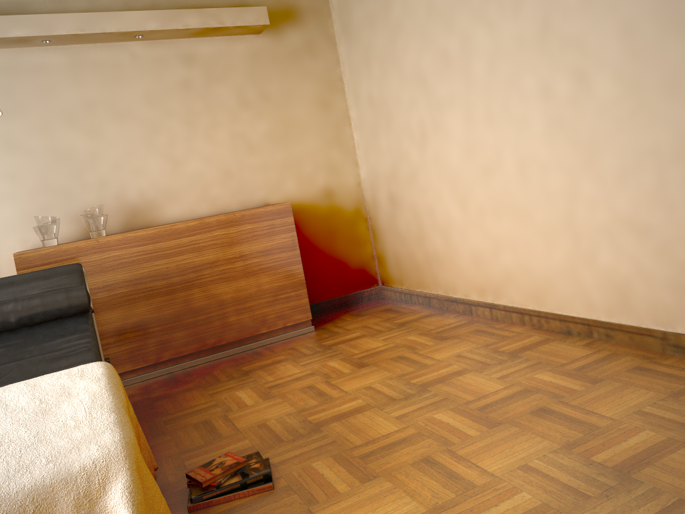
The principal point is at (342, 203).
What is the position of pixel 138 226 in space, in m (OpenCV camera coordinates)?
(-1.38, 0.15, 3.99)

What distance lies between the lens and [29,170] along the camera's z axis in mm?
3738

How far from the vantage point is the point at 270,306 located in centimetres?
390

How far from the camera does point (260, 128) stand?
4.39 m

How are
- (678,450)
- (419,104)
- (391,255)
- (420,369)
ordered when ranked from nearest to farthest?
(678,450) → (420,369) → (419,104) → (391,255)

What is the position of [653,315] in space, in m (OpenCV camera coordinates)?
(1.34, 0.48, 2.54)

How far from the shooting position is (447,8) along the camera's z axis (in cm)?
340

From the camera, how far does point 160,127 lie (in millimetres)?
4091

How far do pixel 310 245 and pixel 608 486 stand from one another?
3086mm

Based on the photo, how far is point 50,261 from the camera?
3368mm

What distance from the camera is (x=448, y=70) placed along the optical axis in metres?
3.50

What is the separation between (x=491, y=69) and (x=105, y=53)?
2530 millimetres

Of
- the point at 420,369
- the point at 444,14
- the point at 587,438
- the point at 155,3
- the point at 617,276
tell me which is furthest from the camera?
the point at 155,3

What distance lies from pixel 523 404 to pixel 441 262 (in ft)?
5.59

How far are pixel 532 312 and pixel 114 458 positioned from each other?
233cm

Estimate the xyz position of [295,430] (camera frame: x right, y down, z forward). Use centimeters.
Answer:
(-19, 92, 240)

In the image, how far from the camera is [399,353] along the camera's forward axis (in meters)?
3.18

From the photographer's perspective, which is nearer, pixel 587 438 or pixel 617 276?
pixel 587 438

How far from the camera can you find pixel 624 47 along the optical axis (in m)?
2.44

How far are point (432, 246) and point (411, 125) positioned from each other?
83cm

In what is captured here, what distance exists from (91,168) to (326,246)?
1.76 m

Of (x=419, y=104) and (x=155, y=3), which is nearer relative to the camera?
(x=419, y=104)

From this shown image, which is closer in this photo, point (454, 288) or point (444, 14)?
point (444, 14)
